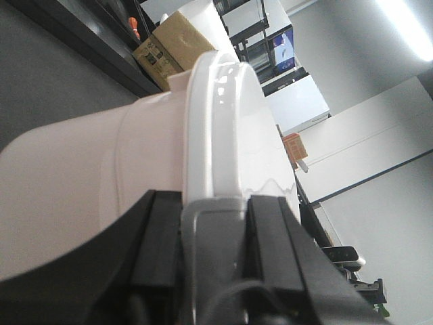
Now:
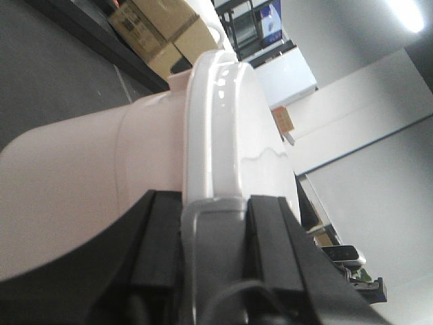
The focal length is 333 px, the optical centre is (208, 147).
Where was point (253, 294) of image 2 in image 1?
on the gripper
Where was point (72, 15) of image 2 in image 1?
[101, 51]
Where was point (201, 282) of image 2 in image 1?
moved
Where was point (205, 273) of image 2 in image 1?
moved
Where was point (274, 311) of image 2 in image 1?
on the gripper
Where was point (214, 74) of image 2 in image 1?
moved
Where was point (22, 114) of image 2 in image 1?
hidden
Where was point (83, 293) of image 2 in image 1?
on the gripper
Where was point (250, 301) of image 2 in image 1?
on the gripper
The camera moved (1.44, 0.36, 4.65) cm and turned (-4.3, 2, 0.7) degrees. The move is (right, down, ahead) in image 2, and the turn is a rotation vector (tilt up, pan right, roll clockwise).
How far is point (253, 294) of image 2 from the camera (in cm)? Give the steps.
Same point in image 1: it moves with the camera, so can't triangulate
Estimated depth ≈ 8.0 cm
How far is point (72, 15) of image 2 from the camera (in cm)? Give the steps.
Same point in image 1: (101, 51)
Lens distortion: small
With the camera's turn undone = (101, 51) rotated by (4.3, -2, -0.7) degrees = (84, 23)
Disparity in x = 84 − 72 = 12 px
Pixels from centre = 84 − 208 = -124 px
Depth = (focal length × move right − pixels from centre × move ahead) ÷ disparity = (333 × 1.44 − (-124) × 4.65) ÷ 12 = (479.52 − (-576.6)) ÷ 12 = 1056.12 ÷ 12 = 88.0 cm
